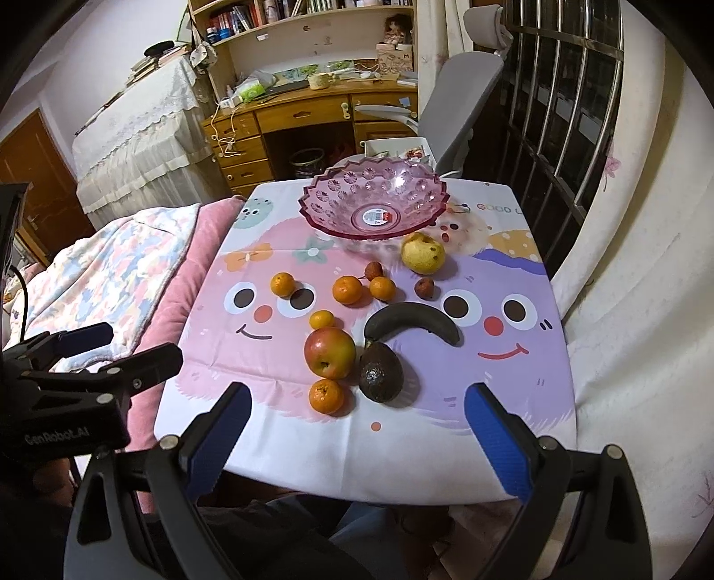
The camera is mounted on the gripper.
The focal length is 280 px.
How far is the dark avocado at column 380, row 371 from the grey chair at column 455, row 98? Round it. Answer in a sentence.
=> The distance is about 77 cm.
Give the depth of the yellow pear at column 423, row 253 relative to the camera. Round it. Tell me briefly.
=> Depth: 40 cm.
How much distance separates the camera from the cartoon-face cloth at column 491, row 357? Round it. Tell me briefly.
=> Approximately 35 cm.
